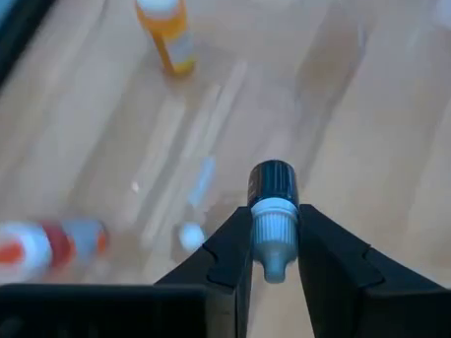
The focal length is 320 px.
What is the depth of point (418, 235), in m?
0.283
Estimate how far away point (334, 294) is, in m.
0.068
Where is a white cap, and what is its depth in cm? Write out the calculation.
Location: (158, 3)
Endpoints: (136, 0), (179, 0)
Apparent size = 179 − 136 = 43 px
Actual size ≈ 2.8 cm
Depth = focal length × actual size ÷ apparent size = 320 × 2.8 ÷ 43 = 20.8 cm
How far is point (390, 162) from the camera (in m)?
0.290
